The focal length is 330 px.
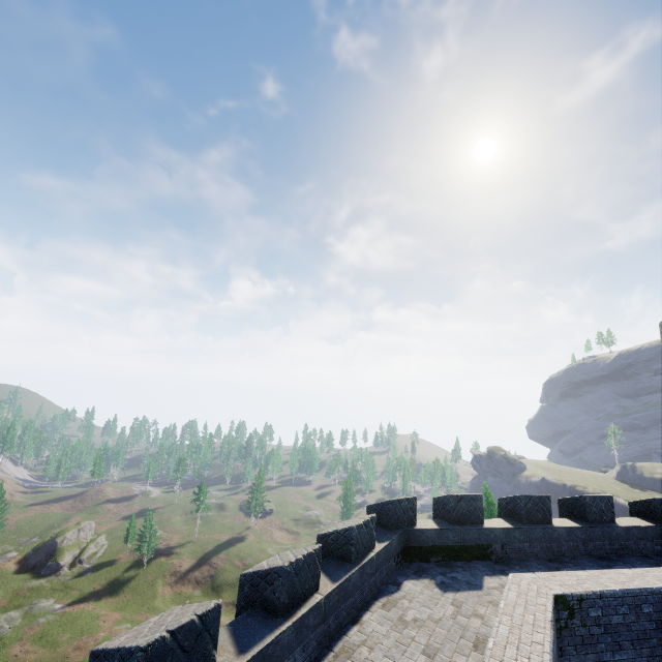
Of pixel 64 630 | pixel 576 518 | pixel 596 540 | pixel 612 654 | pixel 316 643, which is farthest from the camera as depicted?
pixel 64 630

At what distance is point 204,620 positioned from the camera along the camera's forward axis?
5.07 metres

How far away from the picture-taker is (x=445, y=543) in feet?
38.0

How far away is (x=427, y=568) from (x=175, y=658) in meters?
8.88

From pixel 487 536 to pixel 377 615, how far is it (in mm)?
5756

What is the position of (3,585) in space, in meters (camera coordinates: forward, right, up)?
(53.09, -52.51, -40.90)

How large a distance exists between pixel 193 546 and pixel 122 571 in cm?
1419

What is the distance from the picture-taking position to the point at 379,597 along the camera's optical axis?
9.13 meters

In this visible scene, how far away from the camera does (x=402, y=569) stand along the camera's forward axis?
1075cm

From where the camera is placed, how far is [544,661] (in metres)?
5.76

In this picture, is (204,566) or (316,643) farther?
(204,566)

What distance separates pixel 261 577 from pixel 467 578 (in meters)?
7.29

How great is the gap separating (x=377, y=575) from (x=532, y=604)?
3.87m

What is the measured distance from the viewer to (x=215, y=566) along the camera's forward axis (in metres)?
65.8

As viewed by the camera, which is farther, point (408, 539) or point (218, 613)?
point (408, 539)

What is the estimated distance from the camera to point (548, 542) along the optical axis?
1236cm

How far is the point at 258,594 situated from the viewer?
6777 mm

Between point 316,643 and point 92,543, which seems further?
point 92,543

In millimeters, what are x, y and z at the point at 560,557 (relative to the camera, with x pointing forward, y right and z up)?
(12352, 8550, -8434)

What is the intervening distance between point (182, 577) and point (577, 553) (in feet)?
239

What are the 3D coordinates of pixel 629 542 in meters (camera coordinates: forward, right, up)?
(13.04, 11.76, -8.33)

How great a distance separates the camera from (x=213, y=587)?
61.1 meters

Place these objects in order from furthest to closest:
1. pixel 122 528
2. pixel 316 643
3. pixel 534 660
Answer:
1. pixel 122 528
2. pixel 316 643
3. pixel 534 660
